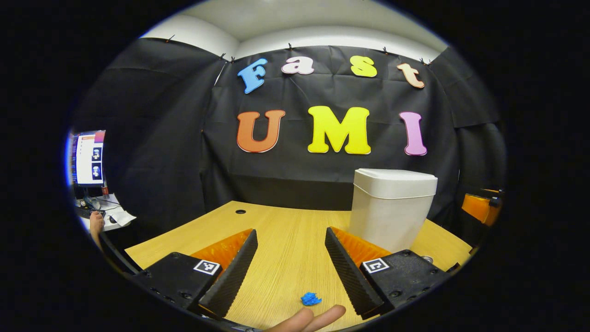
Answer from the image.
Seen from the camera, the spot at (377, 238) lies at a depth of 0.24 metres.
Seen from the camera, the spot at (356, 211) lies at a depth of 0.34 metres.
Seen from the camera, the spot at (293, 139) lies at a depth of 0.74 metres.
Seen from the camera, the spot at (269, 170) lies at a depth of 0.74 metres.
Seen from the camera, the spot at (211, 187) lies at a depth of 0.80 metres.
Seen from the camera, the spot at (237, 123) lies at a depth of 0.80 metres.
